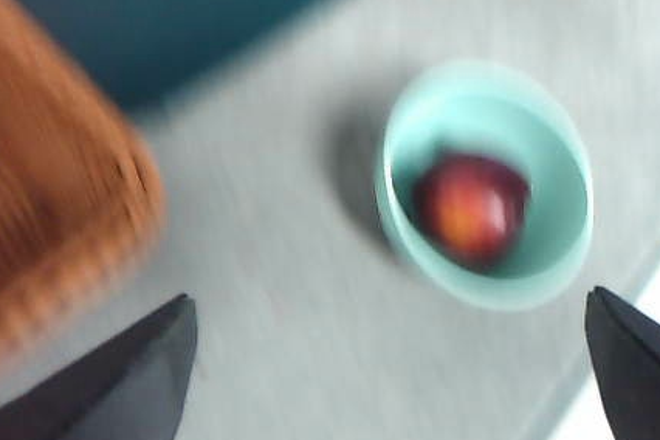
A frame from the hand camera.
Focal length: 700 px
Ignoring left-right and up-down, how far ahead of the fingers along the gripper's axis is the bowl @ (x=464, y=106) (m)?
About 0.277 metres.
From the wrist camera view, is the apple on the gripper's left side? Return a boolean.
False
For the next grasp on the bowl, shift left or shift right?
It's right for the bowl.
